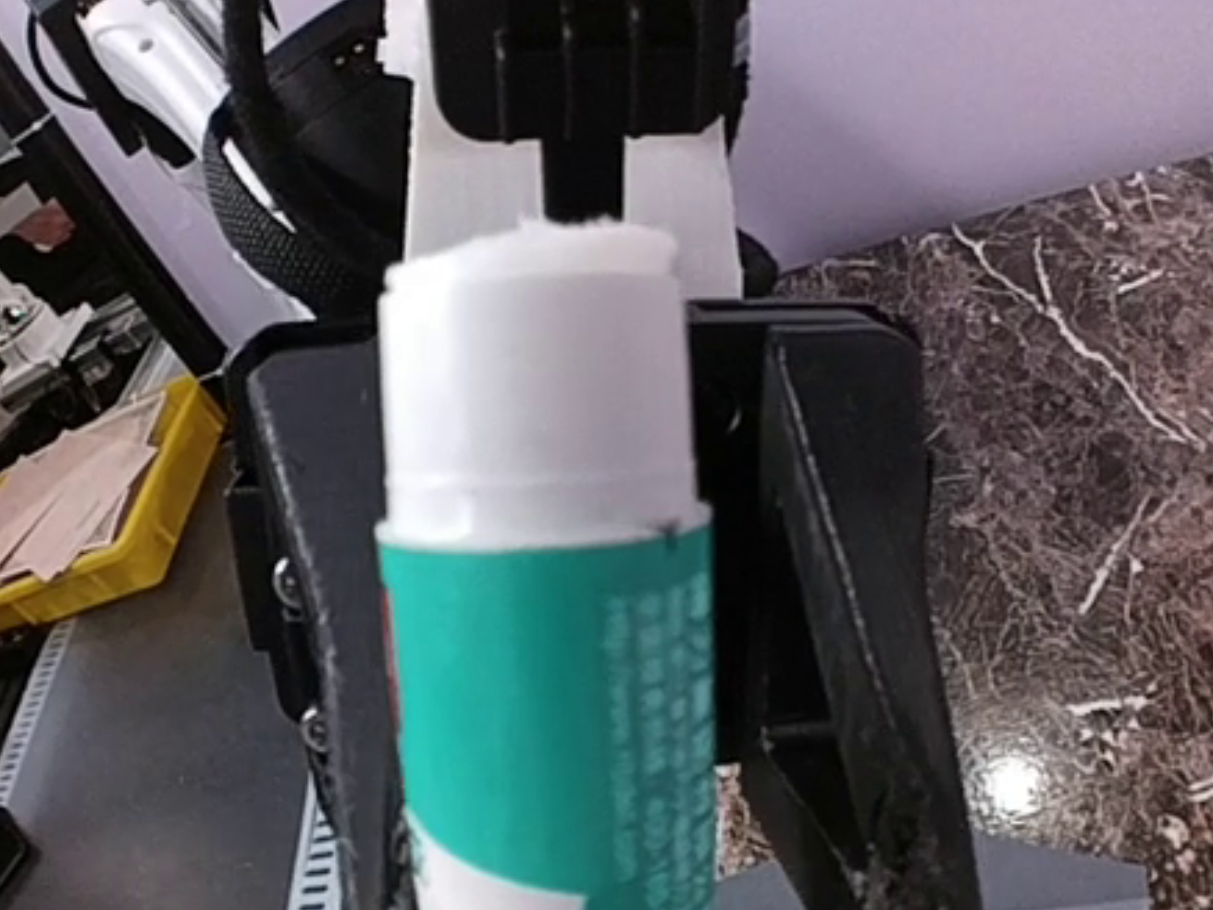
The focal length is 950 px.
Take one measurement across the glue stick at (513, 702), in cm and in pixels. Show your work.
Physical span ≈ 1.8 cm
Edge pixels: (400, 706), (711, 697)
Span in the image = sqrt((711 - 400)^2 + (706 - 697)^2) = 311 px
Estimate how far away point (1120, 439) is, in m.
0.481
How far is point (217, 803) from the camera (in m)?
0.571
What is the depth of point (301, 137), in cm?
16.9
